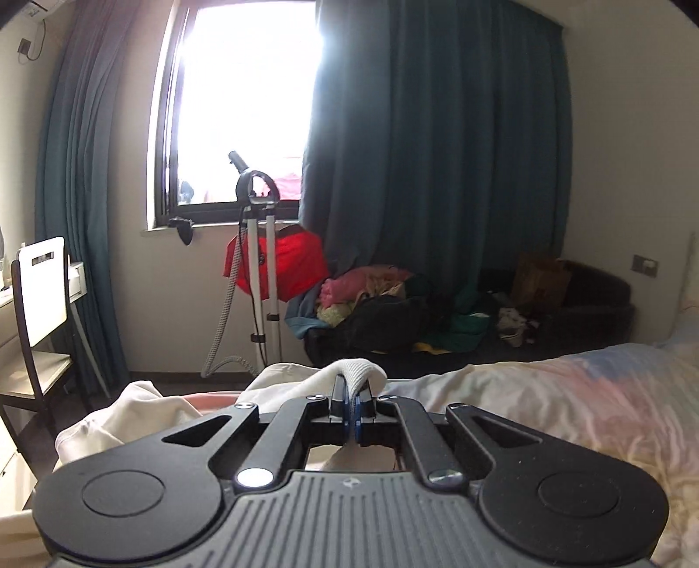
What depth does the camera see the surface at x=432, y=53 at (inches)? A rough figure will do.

52 in

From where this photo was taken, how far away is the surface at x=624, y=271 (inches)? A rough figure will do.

51 in

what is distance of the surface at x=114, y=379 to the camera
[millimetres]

1596 mm

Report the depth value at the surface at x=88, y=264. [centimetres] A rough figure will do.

142 cm

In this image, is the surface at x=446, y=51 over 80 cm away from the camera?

Yep

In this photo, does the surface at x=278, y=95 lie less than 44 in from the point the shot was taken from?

Nope

